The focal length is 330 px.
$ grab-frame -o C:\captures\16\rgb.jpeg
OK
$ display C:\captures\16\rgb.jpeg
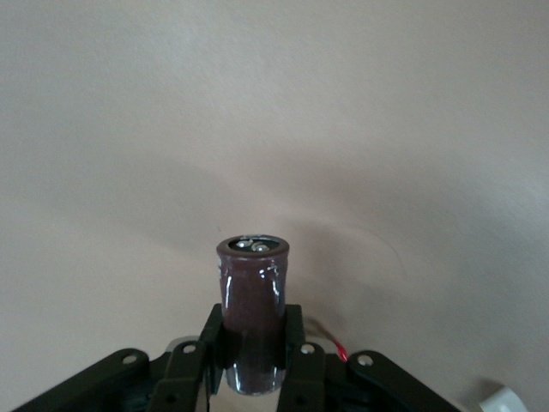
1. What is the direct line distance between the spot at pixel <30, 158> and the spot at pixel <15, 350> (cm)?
17.3 cm
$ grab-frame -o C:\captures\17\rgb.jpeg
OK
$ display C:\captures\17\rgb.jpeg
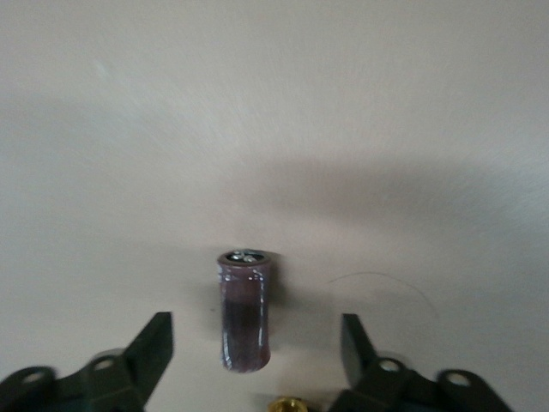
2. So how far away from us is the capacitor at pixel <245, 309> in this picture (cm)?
17.6 cm, roughly.
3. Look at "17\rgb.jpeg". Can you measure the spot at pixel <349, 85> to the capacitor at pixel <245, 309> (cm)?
The distance is about 13.3 cm.
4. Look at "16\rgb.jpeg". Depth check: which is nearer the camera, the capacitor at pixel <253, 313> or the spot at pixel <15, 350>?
The capacitor at pixel <253, 313> is the nearer one.
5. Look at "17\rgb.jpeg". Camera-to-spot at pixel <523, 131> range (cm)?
Close to 17.2 cm.
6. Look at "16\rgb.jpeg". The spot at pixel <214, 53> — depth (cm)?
Looks like 21.1 cm.
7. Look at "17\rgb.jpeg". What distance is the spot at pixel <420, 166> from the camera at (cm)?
About 18.1 cm.
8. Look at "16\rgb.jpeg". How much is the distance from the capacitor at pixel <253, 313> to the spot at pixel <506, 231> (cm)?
Approximately 17.6 cm.
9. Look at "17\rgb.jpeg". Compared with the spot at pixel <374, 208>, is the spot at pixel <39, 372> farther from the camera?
no
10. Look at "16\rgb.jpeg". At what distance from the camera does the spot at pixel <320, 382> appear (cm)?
The camera is 9.4 cm from the spot at pixel <320, 382>.
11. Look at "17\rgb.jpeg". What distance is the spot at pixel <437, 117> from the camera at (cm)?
About 17.6 cm.
